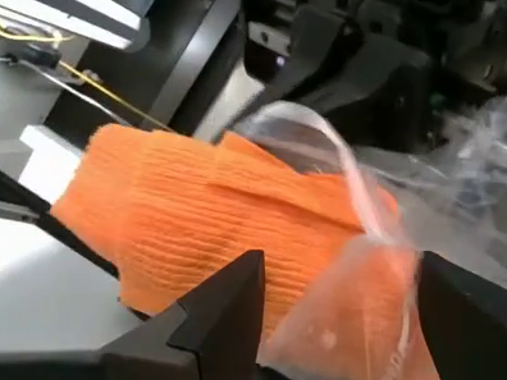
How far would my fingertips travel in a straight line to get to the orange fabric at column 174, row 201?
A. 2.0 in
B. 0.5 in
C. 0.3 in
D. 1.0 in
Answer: A. 2.0 in
